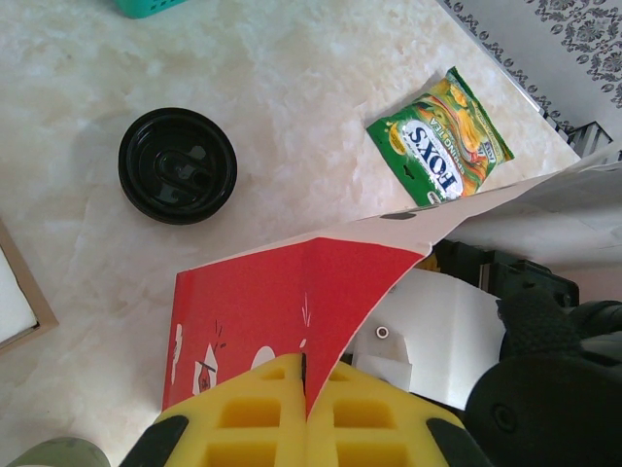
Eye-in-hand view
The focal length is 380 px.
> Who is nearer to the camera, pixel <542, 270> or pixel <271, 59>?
Looks like pixel <542, 270>.
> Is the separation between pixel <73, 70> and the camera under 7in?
No.
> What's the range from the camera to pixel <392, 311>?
Roughly 6.4in.
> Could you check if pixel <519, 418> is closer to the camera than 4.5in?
Yes.
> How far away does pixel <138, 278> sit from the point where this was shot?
12.0in.
